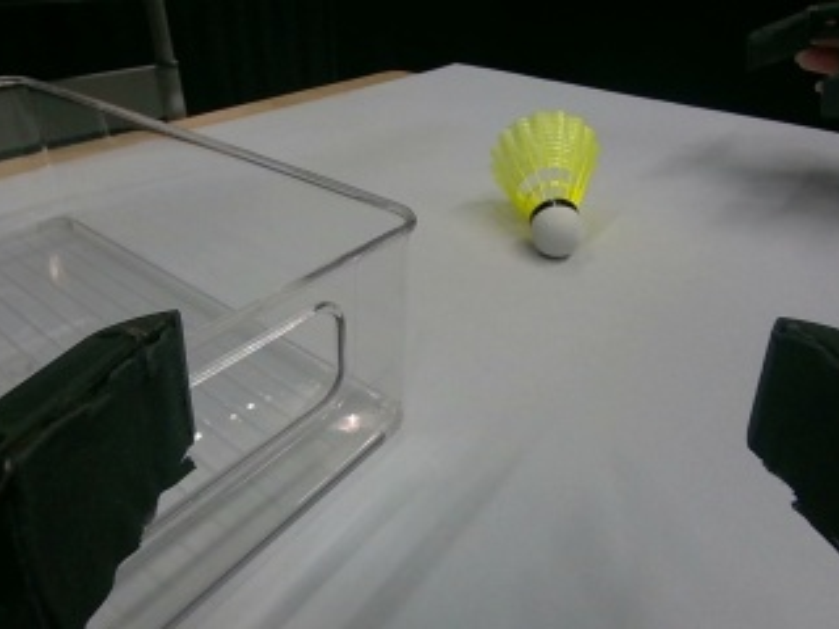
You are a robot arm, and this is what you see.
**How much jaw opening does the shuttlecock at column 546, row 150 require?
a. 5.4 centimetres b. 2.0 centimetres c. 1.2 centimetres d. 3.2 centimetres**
a.

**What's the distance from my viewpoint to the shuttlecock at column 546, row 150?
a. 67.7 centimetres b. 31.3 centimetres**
b.

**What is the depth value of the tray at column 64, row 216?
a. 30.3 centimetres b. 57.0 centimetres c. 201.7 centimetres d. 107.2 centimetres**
a.

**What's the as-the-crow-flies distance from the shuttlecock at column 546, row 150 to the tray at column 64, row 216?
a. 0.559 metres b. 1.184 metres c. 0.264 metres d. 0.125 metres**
c.

